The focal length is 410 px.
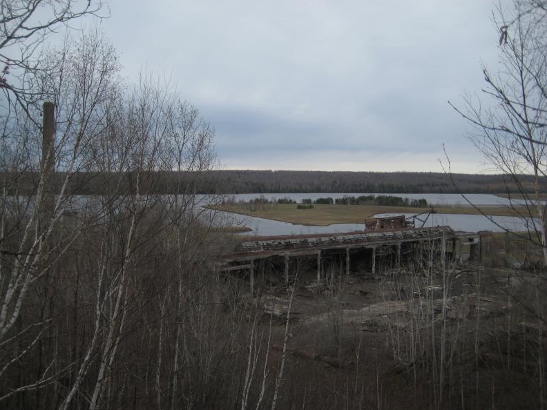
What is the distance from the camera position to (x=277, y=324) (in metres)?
20.3

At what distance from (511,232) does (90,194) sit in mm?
6658

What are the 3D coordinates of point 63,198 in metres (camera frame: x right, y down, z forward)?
(-3.13, -0.10, 6.04)

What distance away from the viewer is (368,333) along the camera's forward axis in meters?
18.3

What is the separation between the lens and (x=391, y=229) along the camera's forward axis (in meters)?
45.1

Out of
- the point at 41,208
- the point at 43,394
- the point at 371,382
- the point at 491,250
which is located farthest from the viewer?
the point at 491,250

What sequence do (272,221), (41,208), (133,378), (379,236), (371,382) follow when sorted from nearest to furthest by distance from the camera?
(41,208), (133,378), (371,382), (379,236), (272,221)

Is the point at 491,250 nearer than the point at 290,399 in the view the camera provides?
No

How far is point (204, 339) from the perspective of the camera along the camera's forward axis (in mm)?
9581

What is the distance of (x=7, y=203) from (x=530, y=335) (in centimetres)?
1685

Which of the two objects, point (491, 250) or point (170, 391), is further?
point (491, 250)

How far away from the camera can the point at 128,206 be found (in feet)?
19.0

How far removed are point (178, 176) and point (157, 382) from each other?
633cm

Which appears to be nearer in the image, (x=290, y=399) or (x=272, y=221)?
(x=290, y=399)

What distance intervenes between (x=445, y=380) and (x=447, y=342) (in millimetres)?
2670

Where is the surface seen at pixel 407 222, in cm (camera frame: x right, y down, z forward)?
(1642, 216, 4947)

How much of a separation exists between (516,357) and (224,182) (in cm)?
1533

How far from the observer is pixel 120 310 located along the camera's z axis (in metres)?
5.80

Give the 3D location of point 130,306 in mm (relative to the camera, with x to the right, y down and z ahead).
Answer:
(-2118, 1497, 5992)

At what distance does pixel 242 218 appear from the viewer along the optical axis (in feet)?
100

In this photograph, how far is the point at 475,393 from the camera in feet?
41.5

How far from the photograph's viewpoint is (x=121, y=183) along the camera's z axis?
6.51m

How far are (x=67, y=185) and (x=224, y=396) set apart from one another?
18.7ft
